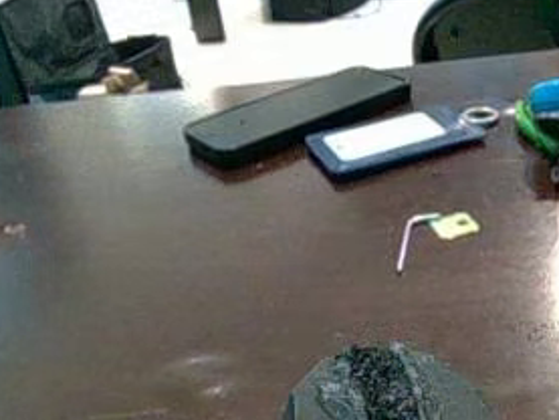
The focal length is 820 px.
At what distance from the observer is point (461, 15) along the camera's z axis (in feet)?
2.933

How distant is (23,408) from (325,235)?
7.34 inches

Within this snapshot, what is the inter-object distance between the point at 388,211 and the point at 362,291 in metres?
0.086

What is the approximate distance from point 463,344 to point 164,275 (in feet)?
0.586

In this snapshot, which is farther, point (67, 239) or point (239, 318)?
point (67, 239)

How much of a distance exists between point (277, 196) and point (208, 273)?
0.094 m

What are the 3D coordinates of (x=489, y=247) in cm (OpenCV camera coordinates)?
(10.5, 2.0, 41.1)

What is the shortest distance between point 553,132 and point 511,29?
15.67 inches

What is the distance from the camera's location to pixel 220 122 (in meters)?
0.624

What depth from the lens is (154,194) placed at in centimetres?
55.6

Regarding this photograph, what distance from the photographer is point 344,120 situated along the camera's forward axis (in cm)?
60.8

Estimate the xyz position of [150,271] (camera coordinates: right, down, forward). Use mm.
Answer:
(-72, 35, 455)

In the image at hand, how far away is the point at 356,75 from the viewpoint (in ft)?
2.217

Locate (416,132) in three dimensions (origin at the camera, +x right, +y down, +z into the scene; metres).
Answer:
(0.090, -0.049, 0.549)

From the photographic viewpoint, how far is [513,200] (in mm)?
452

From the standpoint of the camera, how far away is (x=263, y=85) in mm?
737

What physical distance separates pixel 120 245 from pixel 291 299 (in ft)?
0.465

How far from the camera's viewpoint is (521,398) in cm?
30.1

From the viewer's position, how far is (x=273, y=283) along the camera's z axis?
1.371 feet
